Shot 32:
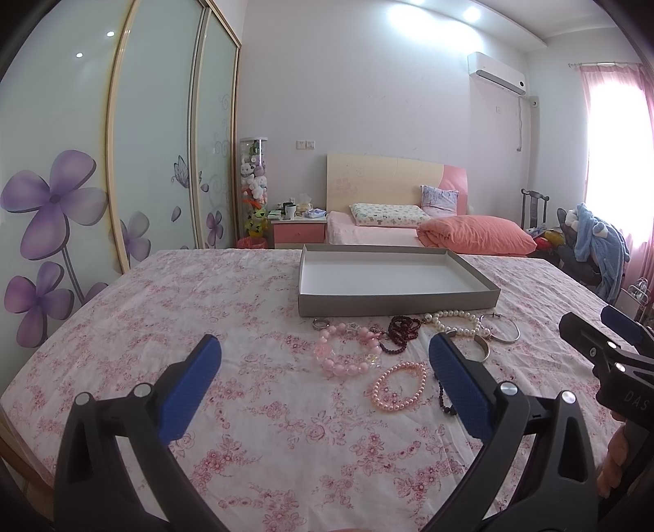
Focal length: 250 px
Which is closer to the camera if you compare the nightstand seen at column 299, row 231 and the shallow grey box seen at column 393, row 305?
shallow grey box
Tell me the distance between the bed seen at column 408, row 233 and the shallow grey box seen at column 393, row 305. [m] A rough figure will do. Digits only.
1.6
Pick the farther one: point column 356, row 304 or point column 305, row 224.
point column 305, row 224
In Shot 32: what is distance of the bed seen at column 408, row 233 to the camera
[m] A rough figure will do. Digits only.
1.8
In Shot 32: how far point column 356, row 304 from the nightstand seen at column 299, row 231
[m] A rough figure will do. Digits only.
1.8
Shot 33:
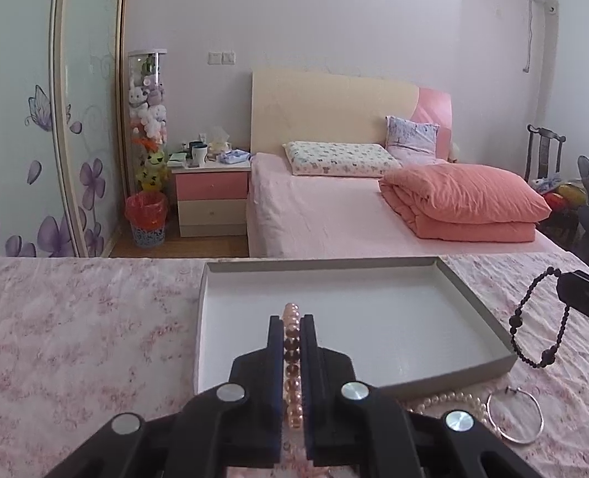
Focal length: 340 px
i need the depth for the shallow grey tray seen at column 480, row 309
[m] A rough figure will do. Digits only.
0.4
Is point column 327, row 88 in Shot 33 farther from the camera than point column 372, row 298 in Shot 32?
Yes.
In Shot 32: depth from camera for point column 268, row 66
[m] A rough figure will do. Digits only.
1.8
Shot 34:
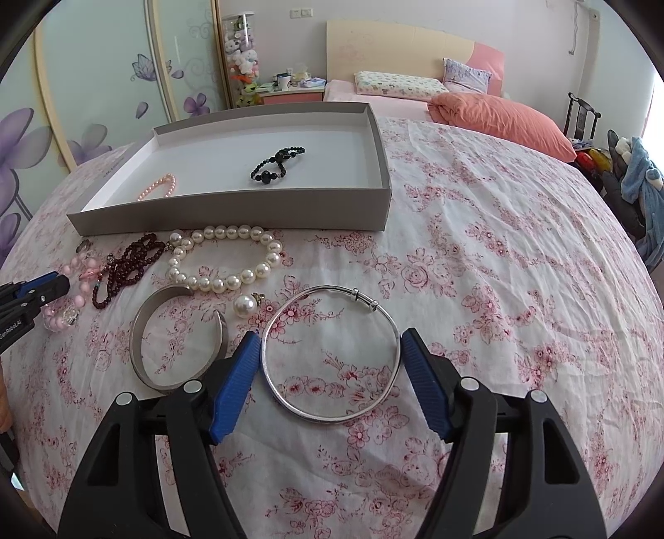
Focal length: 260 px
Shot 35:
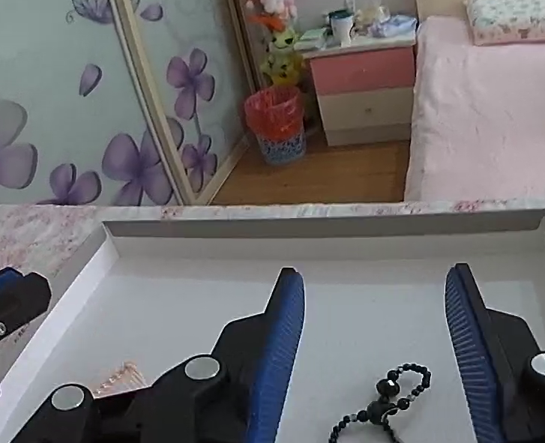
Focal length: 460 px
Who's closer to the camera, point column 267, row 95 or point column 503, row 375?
point column 503, row 375
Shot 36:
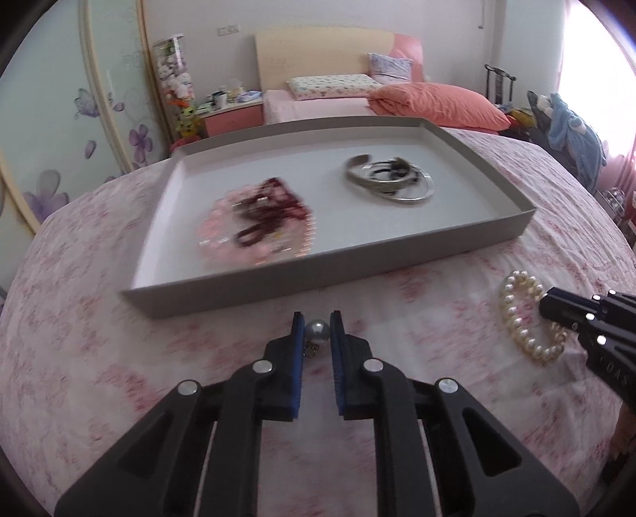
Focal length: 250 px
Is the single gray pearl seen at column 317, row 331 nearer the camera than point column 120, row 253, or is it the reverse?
single gray pearl seen at column 317, row 331
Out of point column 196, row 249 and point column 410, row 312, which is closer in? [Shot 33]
point column 410, row 312
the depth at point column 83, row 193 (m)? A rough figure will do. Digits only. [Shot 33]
1.5
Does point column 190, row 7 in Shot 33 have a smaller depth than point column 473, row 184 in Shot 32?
Yes.
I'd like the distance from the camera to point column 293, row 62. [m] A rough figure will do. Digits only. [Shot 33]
2.0
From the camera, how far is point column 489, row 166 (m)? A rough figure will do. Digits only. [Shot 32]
2.3
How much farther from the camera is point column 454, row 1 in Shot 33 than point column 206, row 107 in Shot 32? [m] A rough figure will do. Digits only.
0.6
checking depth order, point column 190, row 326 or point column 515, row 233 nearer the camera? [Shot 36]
point column 190, row 326
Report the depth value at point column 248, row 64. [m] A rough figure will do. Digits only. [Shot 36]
1.5
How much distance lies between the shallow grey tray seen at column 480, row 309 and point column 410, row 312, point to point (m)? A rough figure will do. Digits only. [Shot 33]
0.1
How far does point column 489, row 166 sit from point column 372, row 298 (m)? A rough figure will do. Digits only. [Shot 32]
2.9
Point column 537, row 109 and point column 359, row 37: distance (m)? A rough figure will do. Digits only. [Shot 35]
1.0
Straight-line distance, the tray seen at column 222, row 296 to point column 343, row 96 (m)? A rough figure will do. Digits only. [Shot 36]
1.7
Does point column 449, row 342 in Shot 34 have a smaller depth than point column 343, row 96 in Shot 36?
Yes.
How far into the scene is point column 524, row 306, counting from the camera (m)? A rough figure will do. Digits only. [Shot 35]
0.2
